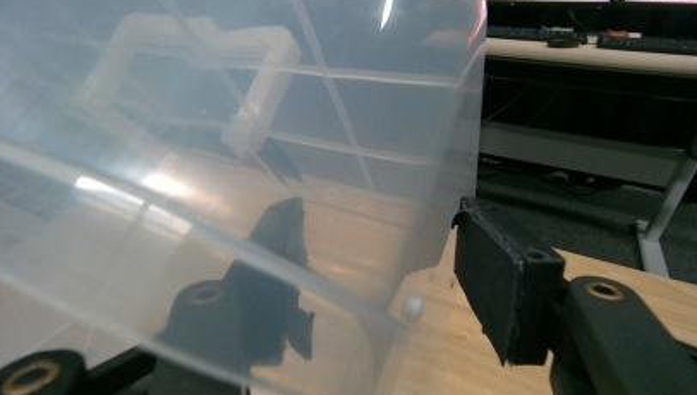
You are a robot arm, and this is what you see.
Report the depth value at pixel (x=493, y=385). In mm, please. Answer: approx. 299 millimeters
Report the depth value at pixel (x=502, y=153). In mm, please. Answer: approx. 1661 millimeters
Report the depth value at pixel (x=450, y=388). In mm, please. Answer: approx. 296 millimeters
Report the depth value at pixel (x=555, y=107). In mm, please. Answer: approx. 1675 millimeters
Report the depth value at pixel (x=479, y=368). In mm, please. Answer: approx. 312 millimeters
